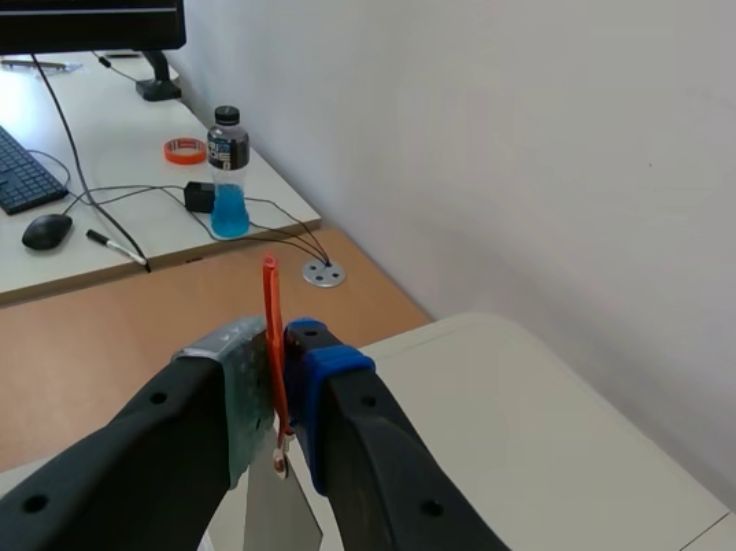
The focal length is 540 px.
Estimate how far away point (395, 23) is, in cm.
74.9
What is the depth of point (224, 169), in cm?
89.9
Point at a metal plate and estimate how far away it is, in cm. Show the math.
Location: (321, 274)
Opposite edges: (303, 271), (345, 277)
Size in the image = √((345 − 303)² + (277 − 271)²) = 42 px
True size ≈ 7.4 cm
Distance = focal length × true size / size in the image = 540 × 7.4 / 42 = 95.1 cm
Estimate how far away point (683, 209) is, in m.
0.502
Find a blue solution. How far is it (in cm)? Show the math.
Location: (230, 219)
Opposite edges: (230, 185), (230, 236)
Size in the image = 236 − 185 = 51 px
True size ≈ 8.9 cm
Distance = focal length × true size / size in the image = 540 × 8.9 / 51 = 94.2 cm
